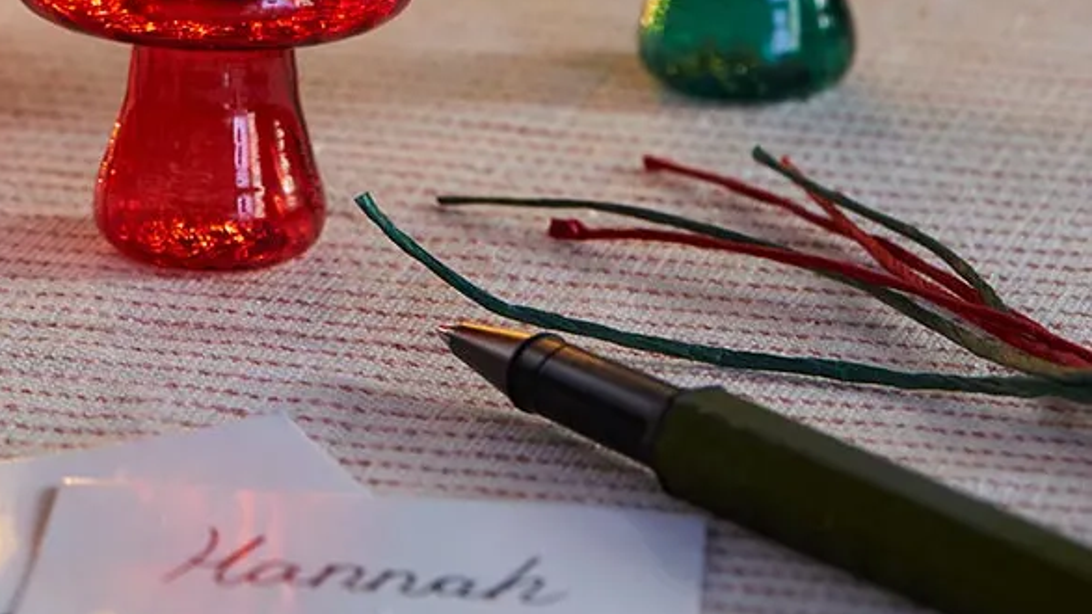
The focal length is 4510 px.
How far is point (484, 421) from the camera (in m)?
0.419
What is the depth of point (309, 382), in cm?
42.9
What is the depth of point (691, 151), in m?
0.490
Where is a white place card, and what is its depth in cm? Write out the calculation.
Location: (365, 572)
Endpoints: (41, 559), (700, 585)
Size in pixels = sqrt((700 - 41)**2 + (585 - 559)**2) = 660 px
Physical size ~ 5.7 cm
Depth = focal length * physical size / size in pixels = 4510 * 5.7 / 660 = 39.0 cm
